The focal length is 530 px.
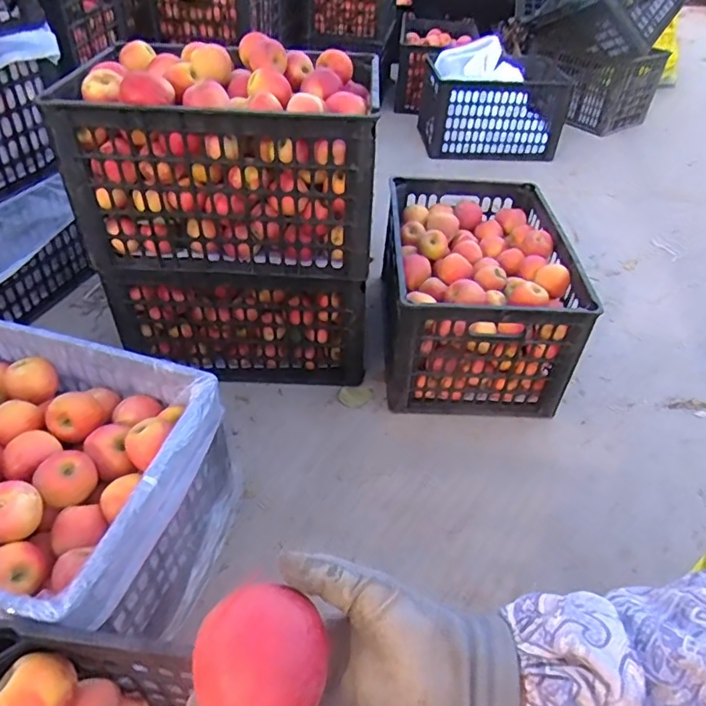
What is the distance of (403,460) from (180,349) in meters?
0.50

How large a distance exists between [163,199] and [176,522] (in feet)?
1.62

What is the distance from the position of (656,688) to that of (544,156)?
85.79 inches

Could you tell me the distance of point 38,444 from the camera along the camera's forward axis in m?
0.71

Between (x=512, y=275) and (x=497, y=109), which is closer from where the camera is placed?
(x=512, y=275)

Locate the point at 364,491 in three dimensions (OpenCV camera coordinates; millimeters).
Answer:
(20, 240, 924)

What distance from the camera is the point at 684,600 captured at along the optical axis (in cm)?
29.2

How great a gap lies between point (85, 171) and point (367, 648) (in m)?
0.80

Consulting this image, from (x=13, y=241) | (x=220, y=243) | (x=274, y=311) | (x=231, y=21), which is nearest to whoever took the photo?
(x=220, y=243)

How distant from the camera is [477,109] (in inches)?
78.83

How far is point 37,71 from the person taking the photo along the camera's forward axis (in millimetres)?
1077

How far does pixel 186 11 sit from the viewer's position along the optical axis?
1.73 m

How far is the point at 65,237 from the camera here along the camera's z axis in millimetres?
1259

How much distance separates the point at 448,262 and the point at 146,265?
575 mm

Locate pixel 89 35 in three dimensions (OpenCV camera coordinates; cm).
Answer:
(-71.0, -85.4, 143.9)

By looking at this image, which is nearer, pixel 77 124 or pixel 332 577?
pixel 332 577

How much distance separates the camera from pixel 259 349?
42.58 inches

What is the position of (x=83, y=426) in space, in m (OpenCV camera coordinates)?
(-0.367, 0.101, 0.730)

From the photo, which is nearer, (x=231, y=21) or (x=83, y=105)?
(x=83, y=105)

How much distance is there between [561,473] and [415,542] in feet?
1.09

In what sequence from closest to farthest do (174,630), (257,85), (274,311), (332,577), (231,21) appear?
(332,577)
(174,630)
(257,85)
(274,311)
(231,21)

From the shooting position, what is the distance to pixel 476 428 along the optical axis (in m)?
1.04

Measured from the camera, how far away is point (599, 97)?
2366mm
